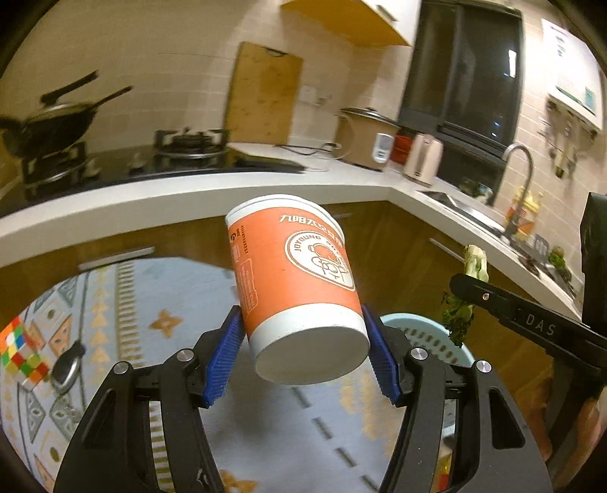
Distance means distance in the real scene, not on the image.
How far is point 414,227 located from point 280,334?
0.698 metres

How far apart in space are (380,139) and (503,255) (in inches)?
24.09

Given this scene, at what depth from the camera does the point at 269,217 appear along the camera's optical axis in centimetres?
11.7

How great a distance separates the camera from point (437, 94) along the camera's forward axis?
0.956 meters

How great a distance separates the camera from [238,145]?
805 millimetres

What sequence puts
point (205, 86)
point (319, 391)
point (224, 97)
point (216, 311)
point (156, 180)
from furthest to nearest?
point (224, 97)
point (205, 86)
point (156, 180)
point (216, 311)
point (319, 391)

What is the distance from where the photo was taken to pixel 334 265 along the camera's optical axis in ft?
0.353

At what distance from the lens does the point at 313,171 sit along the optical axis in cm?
59.0

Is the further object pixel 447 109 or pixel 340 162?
pixel 447 109

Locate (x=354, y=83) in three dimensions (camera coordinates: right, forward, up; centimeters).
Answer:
(27.5, 100.2, 91.1)

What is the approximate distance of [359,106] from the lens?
1.027 metres

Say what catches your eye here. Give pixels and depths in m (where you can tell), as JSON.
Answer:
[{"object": "wok", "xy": [49, 125]}, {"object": "black car key", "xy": [68, 368]}, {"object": "patterned blue rug", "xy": [125, 300], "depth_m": 0.242}]

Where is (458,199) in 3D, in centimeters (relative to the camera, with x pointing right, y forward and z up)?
(77.2, 96.0, 26.1)

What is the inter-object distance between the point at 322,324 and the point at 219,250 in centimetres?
39.3

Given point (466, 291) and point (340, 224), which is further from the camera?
point (340, 224)

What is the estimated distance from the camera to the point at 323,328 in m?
0.084

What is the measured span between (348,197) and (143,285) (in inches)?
19.73

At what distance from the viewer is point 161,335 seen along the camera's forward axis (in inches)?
8.75
